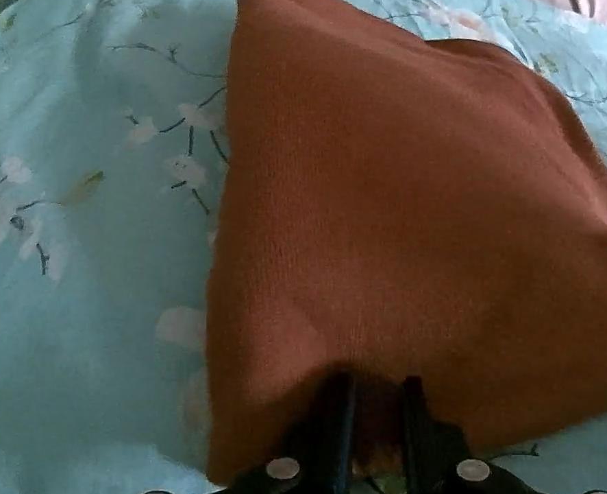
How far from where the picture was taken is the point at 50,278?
14.9cm

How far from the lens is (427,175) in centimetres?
15.2

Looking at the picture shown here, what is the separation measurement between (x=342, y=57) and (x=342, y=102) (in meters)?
0.041

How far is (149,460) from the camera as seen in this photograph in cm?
10.7

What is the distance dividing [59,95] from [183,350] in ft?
0.716

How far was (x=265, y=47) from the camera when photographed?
0.191 metres

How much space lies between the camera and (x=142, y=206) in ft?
0.591

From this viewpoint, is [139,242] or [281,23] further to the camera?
[281,23]

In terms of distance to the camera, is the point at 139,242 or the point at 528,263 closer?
the point at 528,263

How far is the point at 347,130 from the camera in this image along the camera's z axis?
0.518ft

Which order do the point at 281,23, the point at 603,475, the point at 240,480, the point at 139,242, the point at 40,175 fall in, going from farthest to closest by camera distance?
the point at 281,23 → the point at 40,175 → the point at 139,242 → the point at 603,475 → the point at 240,480

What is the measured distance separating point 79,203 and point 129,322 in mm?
75

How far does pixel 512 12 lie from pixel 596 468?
544 mm

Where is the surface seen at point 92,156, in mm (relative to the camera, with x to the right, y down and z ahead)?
(-113, -49, 202)

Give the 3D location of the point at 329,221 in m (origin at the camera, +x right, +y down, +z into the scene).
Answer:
(0.008, -0.008, 0.135)

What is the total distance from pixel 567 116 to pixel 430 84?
11.3cm

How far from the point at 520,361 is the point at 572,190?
107mm

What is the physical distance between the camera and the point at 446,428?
8.8 centimetres

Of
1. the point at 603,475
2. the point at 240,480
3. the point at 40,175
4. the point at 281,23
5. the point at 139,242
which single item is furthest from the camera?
the point at 281,23

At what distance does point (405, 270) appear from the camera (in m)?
0.131

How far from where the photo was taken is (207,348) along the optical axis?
0.117 meters

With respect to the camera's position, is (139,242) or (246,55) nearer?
(139,242)

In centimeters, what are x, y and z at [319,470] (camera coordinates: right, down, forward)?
(0.2, 4.4, 7.6)
